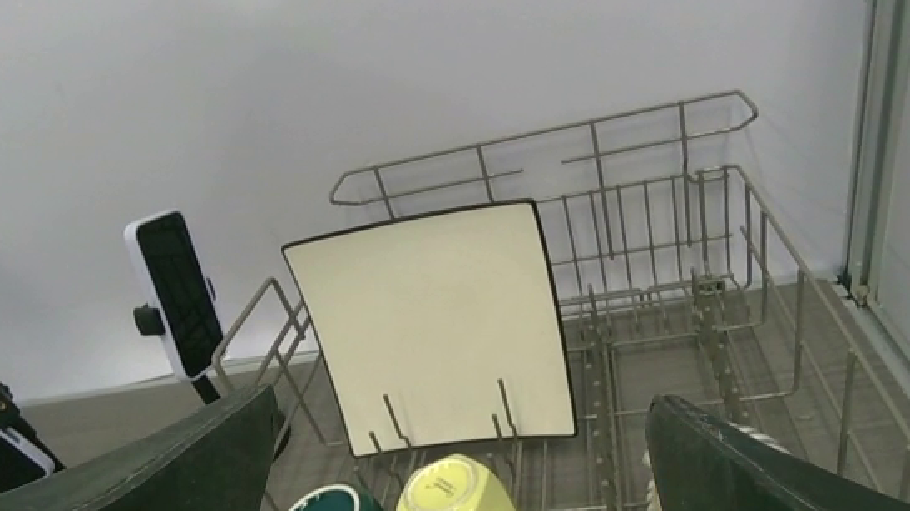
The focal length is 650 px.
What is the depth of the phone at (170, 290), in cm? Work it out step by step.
Physical size ≈ 15.0 cm
Endpoints: (150, 217), (196, 379)
Apparent size = √((196 − 150)² + (379 − 217)²) = 168 px
Distance from the camera = focal length × physical size / apparent size = 650 × 15.0 / 168 = 58.0 cm
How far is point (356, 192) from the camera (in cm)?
73.2
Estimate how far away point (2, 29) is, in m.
0.65
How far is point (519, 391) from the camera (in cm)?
56.2
